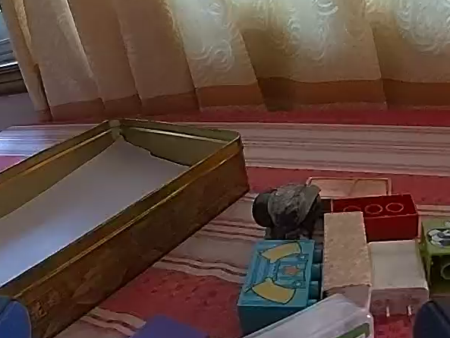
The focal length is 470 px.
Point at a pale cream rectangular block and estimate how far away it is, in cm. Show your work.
Pixel: (348, 259)
Opposite edges: (323, 257), (370, 259)
Apparent span = √((370 - 323)² + (259 - 257)²) = 47 px
Real span ≈ 2.6 cm
Distance = focal length · real span / apparent span = 470 · 2.6 / 47 = 26.0 cm
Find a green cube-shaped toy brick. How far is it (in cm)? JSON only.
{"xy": [447, 255], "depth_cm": 25.0}
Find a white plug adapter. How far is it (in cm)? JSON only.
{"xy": [398, 282], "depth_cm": 25.0}
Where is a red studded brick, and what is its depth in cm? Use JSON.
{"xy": [375, 213], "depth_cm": 31.7}
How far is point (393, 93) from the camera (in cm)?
55.3
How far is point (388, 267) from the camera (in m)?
0.264
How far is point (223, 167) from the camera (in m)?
0.395
